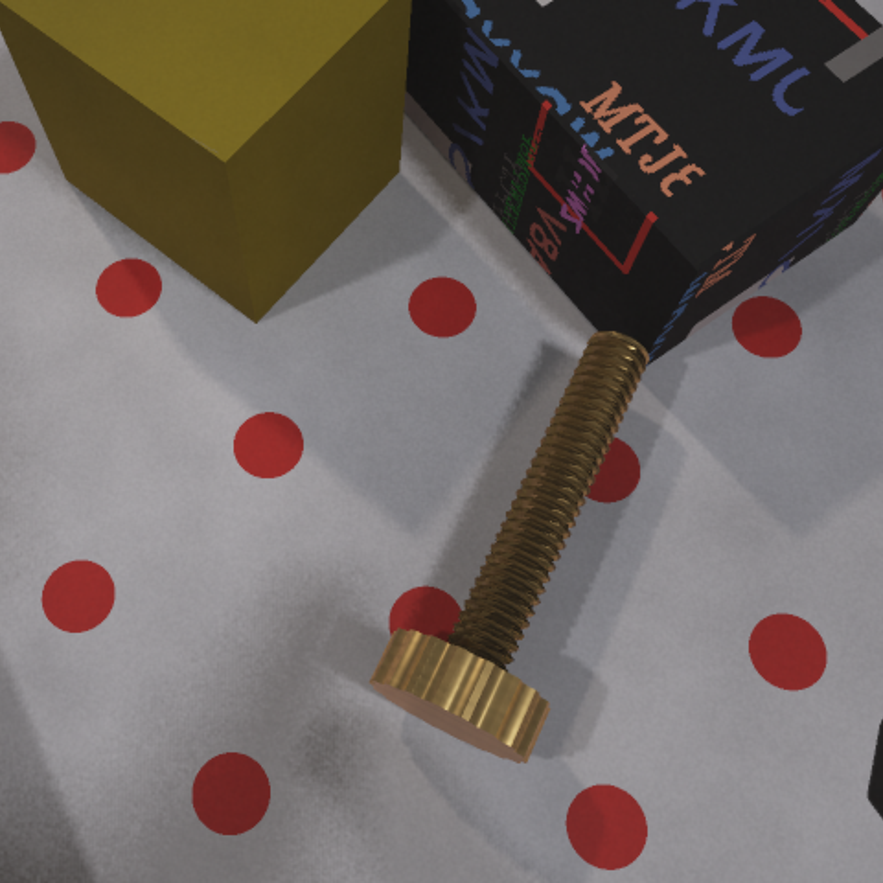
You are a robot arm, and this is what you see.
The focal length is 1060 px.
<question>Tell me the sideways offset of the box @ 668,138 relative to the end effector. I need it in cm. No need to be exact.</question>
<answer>right by 7 cm</answer>
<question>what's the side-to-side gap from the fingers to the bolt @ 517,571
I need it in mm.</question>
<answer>right by 45 mm</answer>
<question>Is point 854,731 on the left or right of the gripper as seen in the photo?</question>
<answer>right</answer>
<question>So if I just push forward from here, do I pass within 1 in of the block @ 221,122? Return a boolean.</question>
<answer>false</answer>
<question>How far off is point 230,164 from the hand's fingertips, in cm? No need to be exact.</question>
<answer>about 11 cm</answer>
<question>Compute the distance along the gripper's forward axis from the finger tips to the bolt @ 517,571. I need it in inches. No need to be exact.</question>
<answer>about 4 in</answer>
